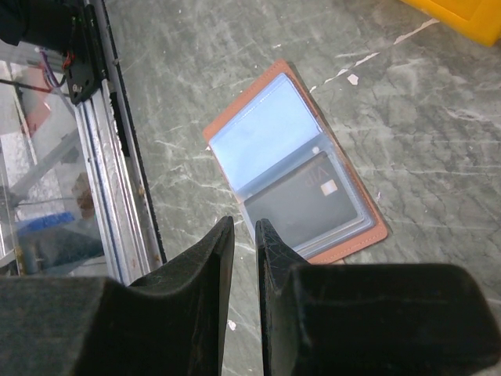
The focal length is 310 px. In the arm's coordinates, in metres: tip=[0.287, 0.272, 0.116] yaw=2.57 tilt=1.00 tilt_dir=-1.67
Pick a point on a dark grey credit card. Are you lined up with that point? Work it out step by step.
Dark grey credit card: at (307, 204)
Spot straight below the gripper: (325, 205)
Offset right in the picture ≈ -0.016 m
Offset up in the picture ≈ 0.001 m
Picture right, in the arm's axes = (cos(yaw), sin(yaw)) = (cos(2.57), sin(2.57)) = (-0.841, 0.541)
Picture up, in the arm's axes = (-sin(yaw), cos(yaw)) = (-0.541, -0.841)
Move = offset right × picture right + offset up × picture up = -0.016 × (-0.841, 0.541) + 0.001 × (-0.541, -0.841) = (0.013, -0.009) m
Goal = tip + move = (0.287, 0.272) + (0.013, -0.009) = (0.300, 0.263) m
Length of the move = √(0.013² + (-0.009)²) = 0.016 m
Lined up (within 0.02 m)? 0.016 < 0.02, so yes
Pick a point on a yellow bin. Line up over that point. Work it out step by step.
Yellow bin: at (475, 19)
Spot straight below the gripper: (325, 205)
Offset right in the picture ≈ 0.087 m
Offset up in the picture ≈ 0.100 m
Picture right, in the arm's axes = (cos(yaw), sin(yaw)) = (cos(2.57), sin(2.57)) = (-0.841, 0.541)
Picture up, in the arm's axes = (-sin(yaw), cos(yaw)) = (-0.541, -0.841)
Move = offset right × picture right + offset up × picture up = 0.087 × (-0.841, 0.541) + 0.100 × (-0.541, -0.841) = (-0.127, -0.037) m
Goal = tip + move = (0.287, 0.272) + (-0.127, -0.037) = (0.160, 0.235) m
Length of the move = √((-0.127)² + (-0.037)²) = 0.132 m
Lined up before the move (within 0.02 m)? 0.132 ≥ 0.02, so no
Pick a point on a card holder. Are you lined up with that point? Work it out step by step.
Card holder: at (290, 174)
Spot straight below the gripper: (325, 205)
Offset right in the picture ≈ -0.031 m
Offset up in the picture ≈ 0.023 m
Picture right, in the arm's axes = (cos(yaw), sin(yaw)) = (cos(2.57), sin(2.57)) = (-0.841, 0.541)
Picture up, in the arm's axes = (-sin(yaw), cos(yaw)) = (-0.541, -0.841)
Move = offset right × picture right + offset up × picture up = -0.031 × (-0.841, 0.541) + 0.023 × (-0.541, -0.841) = (0.014, -0.036) m
Goal = tip + move = (0.287, 0.272) + (0.014, -0.036) = (0.301, 0.236) m
Length of the move = √(0.014² + (-0.036)²) = 0.039 m
Lined up (within 0.02 m)? 0.039 ≥ 0.02, so no
